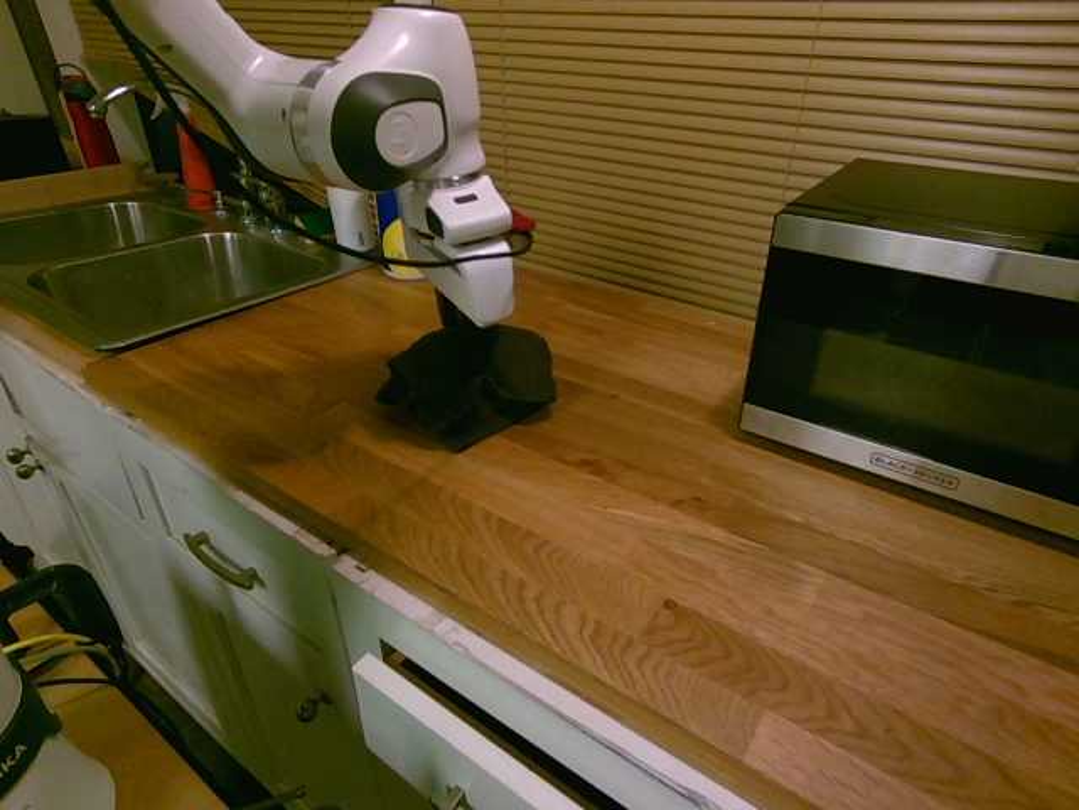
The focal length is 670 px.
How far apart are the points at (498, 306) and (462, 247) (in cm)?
6.1
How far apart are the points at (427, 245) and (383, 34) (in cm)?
20.6
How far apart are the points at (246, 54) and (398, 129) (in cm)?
14.1
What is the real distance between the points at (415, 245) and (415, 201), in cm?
11.6
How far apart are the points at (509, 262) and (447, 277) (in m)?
0.08
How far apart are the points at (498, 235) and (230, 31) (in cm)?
25.3
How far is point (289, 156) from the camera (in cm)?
52.5
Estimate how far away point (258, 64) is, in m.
0.53
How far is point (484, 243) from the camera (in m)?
0.58
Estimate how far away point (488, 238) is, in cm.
58.9
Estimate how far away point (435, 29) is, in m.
0.53
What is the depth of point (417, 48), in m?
0.52
